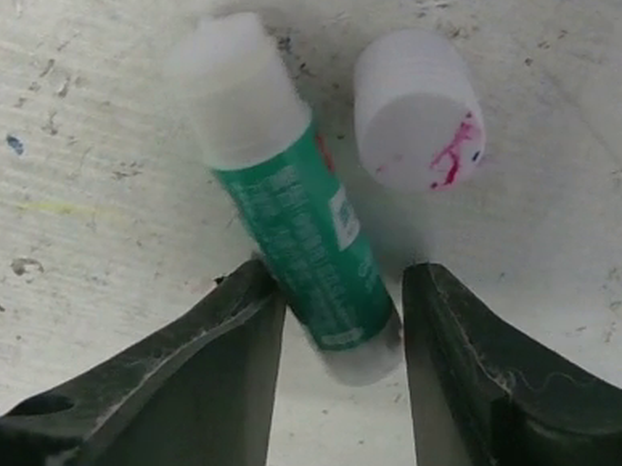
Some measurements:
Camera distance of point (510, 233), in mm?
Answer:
Approximately 146 millimeters.
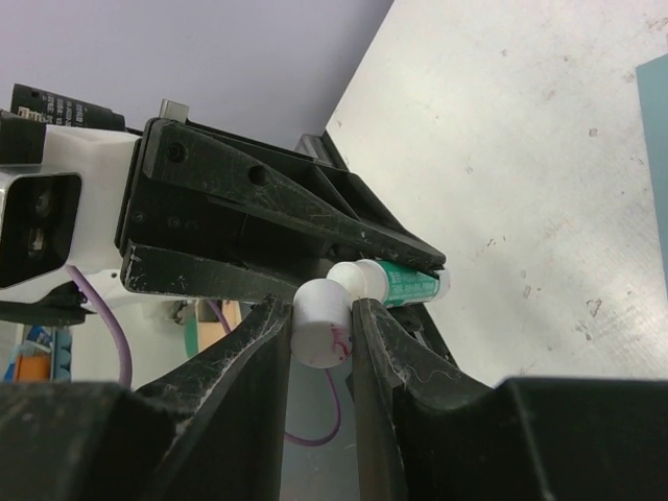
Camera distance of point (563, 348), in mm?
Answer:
Approximately 375 millimeters.
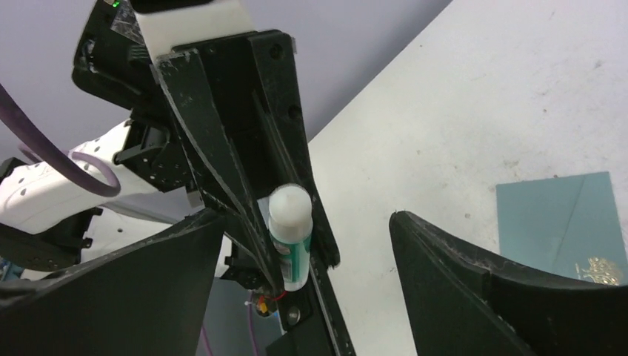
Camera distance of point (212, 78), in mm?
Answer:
Approximately 159 millimeters.
